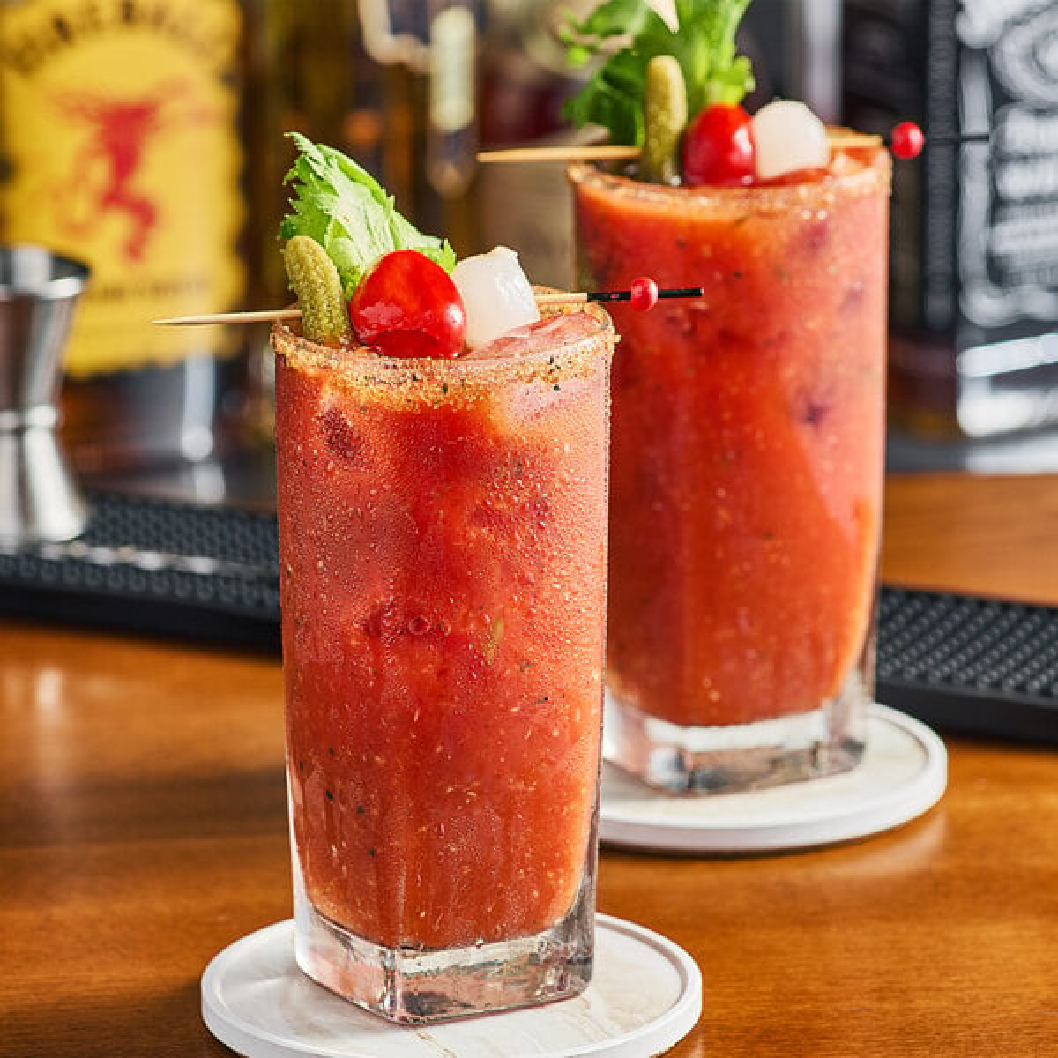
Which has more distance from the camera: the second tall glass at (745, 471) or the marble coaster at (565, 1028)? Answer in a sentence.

The second tall glass, it's more distant.

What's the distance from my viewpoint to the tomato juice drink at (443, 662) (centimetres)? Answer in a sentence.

The tomato juice drink at (443, 662) sits about 74 cm away.

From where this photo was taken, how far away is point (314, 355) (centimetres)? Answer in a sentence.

The camera is 73 cm from point (314, 355).

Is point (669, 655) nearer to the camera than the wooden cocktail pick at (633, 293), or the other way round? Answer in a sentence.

The nearer one is the wooden cocktail pick at (633, 293).

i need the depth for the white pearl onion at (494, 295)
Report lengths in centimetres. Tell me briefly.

About 73 cm from the camera.

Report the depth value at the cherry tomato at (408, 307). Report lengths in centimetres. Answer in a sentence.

I'd estimate 72 cm.

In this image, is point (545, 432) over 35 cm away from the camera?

Yes

